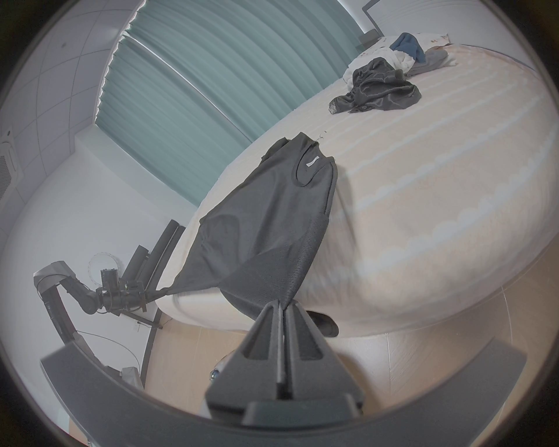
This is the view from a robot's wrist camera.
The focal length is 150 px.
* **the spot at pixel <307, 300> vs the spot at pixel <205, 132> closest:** the spot at pixel <307, 300>
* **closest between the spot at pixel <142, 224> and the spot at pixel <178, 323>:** the spot at pixel <178, 323>
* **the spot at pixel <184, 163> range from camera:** 1.94 metres
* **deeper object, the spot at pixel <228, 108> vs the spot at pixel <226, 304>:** the spot at pixel <228, 108>
